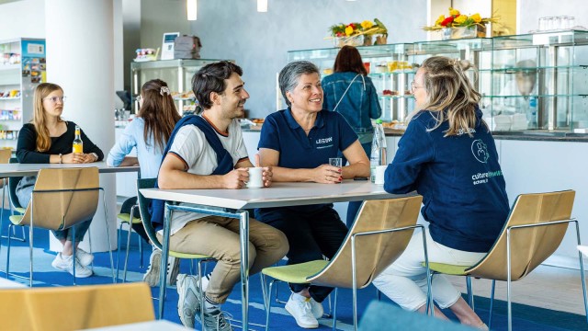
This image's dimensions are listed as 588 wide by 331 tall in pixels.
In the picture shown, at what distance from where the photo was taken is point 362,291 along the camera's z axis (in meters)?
5.14

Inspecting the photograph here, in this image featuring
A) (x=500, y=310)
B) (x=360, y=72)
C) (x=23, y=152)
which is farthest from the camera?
(x=360, y=72)

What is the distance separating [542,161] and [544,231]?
2375mm

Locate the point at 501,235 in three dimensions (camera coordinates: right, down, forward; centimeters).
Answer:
(78, 26, 326)

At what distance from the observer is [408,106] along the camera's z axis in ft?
24.1

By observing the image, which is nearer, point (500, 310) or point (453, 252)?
point (453, 252)

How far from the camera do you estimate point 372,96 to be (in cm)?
653

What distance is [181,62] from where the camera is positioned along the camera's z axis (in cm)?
898

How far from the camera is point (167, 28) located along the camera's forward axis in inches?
485

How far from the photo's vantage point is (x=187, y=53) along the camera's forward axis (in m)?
9.11

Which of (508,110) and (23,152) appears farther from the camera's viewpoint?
(508,110)

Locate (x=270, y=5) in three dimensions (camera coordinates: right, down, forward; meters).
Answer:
(-0.30, -2.07, 11.22)

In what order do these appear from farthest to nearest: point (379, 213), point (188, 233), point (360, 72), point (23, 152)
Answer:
point (360, 72) > point (23, 152) > point (188, 233) > point (379, 213)

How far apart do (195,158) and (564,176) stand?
2.82m

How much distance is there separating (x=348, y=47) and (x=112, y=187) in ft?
6.88

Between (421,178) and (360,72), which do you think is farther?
(360,72)

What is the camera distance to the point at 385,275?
361 centimetres

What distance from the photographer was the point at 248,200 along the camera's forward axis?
10.4 feet

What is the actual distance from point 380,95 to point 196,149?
399cm

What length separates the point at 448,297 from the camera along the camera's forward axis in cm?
371

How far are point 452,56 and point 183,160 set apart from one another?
12.2 feet

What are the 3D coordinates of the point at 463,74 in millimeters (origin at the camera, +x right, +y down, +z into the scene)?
(684, -365, 3514)

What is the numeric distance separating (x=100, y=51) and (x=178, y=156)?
322 centimetres
